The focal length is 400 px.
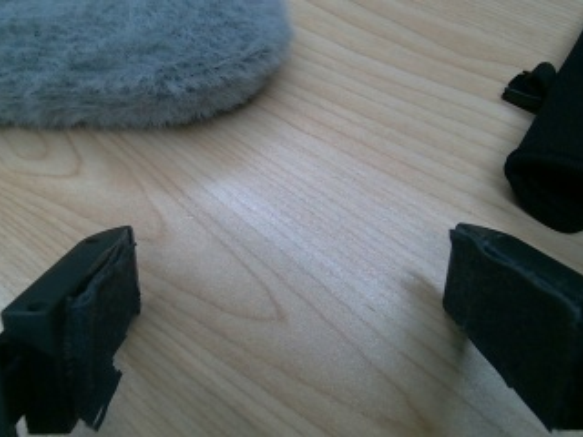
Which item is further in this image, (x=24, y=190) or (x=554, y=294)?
(x=24, y=190)

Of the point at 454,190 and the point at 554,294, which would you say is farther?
the point at 454,190

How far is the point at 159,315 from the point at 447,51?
0.139 meters

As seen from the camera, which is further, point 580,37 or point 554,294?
point 580,37

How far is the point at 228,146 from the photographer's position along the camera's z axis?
125 mm

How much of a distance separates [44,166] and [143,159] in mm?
30

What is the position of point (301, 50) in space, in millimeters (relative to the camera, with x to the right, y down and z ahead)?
(3, -64, 150)

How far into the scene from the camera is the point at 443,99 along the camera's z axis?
0.142 m

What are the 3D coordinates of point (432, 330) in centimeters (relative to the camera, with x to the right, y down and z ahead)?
(3.5, 2.8, 10.2)

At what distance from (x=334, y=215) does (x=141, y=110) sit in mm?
68

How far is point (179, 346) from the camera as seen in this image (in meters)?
0.094

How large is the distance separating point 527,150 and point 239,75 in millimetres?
84

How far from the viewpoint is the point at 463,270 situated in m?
0.085

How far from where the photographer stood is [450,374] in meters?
0.097

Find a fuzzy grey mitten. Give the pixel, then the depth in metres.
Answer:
(70,55), 0.112 metres

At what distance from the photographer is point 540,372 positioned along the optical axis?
6.8 cm

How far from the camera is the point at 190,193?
0.115 m

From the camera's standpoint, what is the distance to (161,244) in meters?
0.107
